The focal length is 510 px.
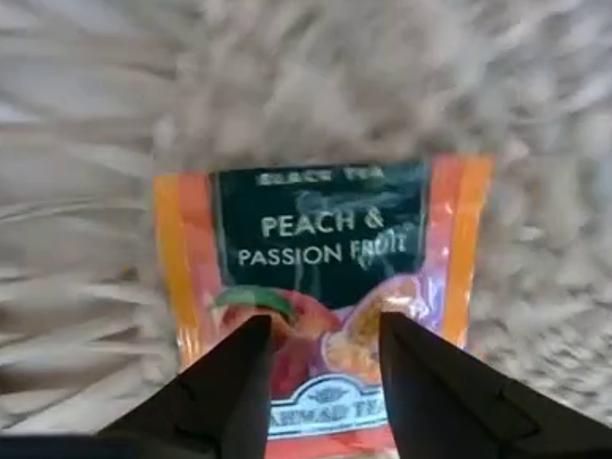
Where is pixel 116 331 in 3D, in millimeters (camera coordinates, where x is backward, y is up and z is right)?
(-108, -22, -41)

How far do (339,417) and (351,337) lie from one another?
0.067ft

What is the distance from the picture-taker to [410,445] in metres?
0.087

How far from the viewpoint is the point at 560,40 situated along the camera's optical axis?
0.100m

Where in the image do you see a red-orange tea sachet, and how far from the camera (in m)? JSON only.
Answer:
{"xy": [320, 230], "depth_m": 0.100}

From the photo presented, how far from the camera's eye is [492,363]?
0.424 feet

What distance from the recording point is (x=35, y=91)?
0.087 m

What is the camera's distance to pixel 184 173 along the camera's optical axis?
0.317 ft

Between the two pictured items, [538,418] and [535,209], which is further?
[535,209]

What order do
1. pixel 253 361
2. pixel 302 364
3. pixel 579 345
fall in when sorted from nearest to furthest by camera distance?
1. pixel 253 361
2. pixel 302 364
3. pixel 579 345

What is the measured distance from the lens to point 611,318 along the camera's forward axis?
0.427ft

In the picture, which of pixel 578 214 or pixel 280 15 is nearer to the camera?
pixel 280 15

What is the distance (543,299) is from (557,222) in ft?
0.066

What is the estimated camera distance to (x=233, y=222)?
9.8 centimetres

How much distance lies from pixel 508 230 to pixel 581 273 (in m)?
0.024

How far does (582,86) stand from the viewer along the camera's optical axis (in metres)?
0.104

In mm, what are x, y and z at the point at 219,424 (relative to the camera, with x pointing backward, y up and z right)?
(-61, -24, -11)

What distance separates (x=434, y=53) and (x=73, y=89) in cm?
6.5
